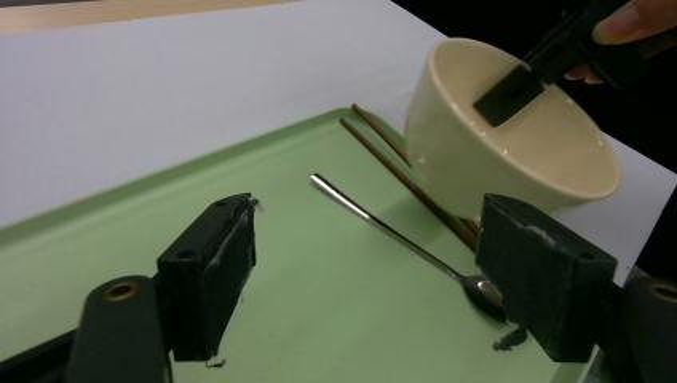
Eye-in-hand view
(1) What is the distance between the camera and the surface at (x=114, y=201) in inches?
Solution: approx. 8.6 in
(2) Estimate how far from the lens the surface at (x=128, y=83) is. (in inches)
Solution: approx. 11.8 in
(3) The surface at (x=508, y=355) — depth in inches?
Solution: approx. 8.4 in
